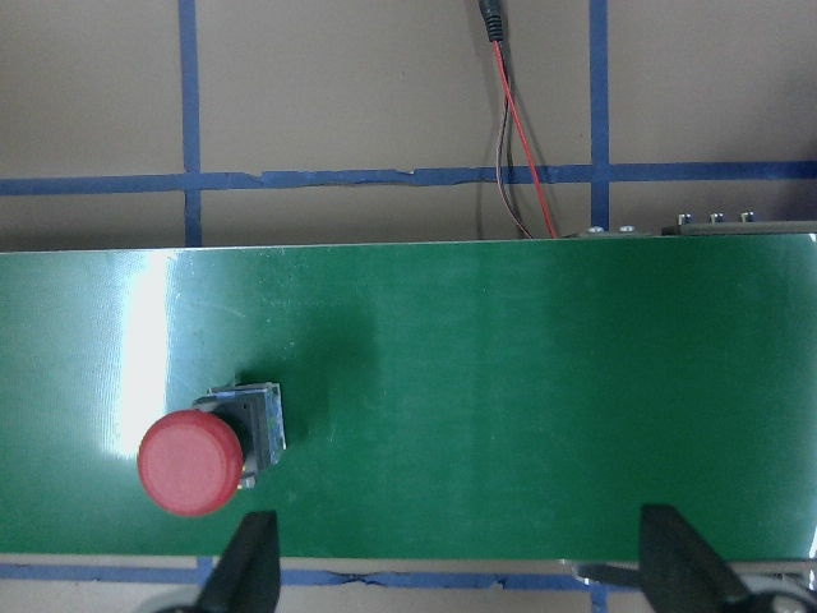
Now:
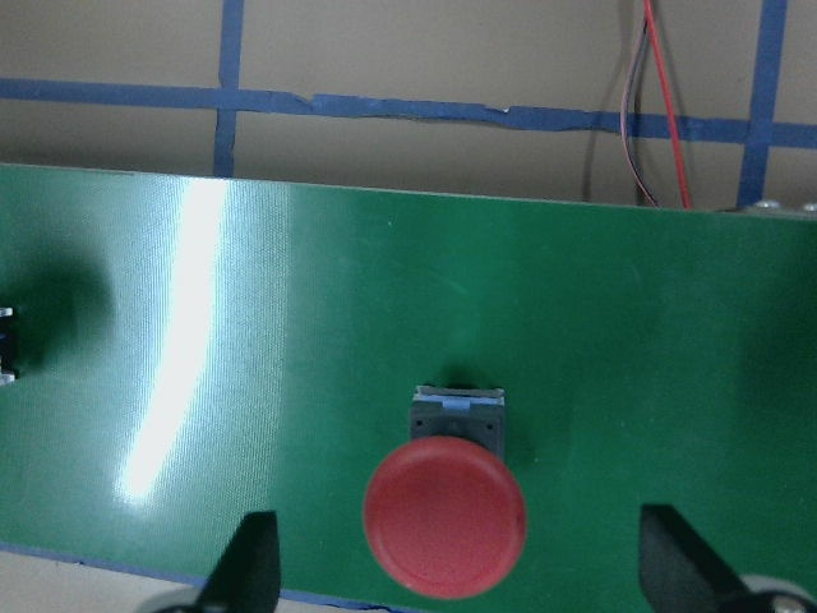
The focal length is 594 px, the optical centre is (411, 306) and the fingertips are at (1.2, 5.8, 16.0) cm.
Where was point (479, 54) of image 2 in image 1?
[387, 131]
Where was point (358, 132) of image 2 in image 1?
[299, 198]
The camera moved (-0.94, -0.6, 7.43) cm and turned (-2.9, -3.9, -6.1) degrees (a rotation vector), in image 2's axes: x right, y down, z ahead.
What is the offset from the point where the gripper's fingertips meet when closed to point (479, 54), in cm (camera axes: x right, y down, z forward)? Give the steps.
Match in image 1: (387, 131)
Lens distortion: small
Corrected for the turn = (387, 131) rotated by (2.9, 3.9, 6.1) degrees = (448, 98)
Disparity in y = 98 - 54 = 44 px
Pixels from centre = 98 - 306 = -208 px
Depth = (focal length × move down - pixels from centre × move ahead) / disparity = (594 × (-0.6) - (-208) × 7.43) / 44 = (-356.4 - (-1545.44)) / 44 = 1189.04 / 44 = 27.0 cm
Right of the camera = (x - centre x) × depth / focal length = (479 - 411) × 27.0 / 594 = 3.1 cm
Down from the camera = (y - centre y) × depth / focal length = (54 - 306) × 27.0 / 594 = -11.5 cm
Offset = (right, down, depth) - fingertips = (3.1, -11.5, 27.0) - (1.2, 5.8, 16.0) = (1.9, -17.3, 11.0) cm
Between the fingers? no
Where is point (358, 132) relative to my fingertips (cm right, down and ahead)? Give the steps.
Match in image 1: (299, 198)
Lens distortion: small
Corrected for the turn = (299, 198) rotated by (2.9, 3.9, 6.1) degrees = (353, 159)
Disparity in y = 159 - 132 = 27 px
Pixels from centre = 159 - 306 = -147 px
Depth = (focal length × move down - pixels from centre × move ahead) / disparity = (594 × (-0.6) - (-147) × 7.43) / 27 = (-356.4 - (-1092.21)) / 27 = 735.81 / 27 = 27.3 cm
Right of the camera = (x - centre x) × depth / focal length = (358 - 411) × 27.3 / 594 = -2.4 cm
Down from the camera = (y - centre y) × depth / focal length = (132 - 306) × 27.3 / 594 = -8.0 cm
Offset = (right, down, depth) - fingertips = (-2.4, -8.0, 27.3) - (1.2, 5.8, 16.0) = (-3.6, -13.8, 11.3) cm
Between the fingers? no
